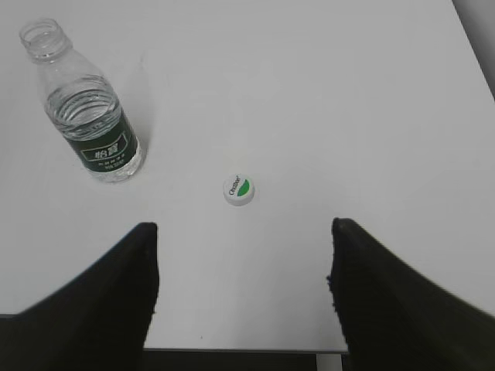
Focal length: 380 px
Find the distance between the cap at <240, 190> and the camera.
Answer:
37.1 cm.
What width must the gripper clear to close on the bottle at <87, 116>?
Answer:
5.6 cm.
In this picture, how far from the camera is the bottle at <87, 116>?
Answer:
31.9 cm.
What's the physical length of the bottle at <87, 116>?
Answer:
16.9 cm.
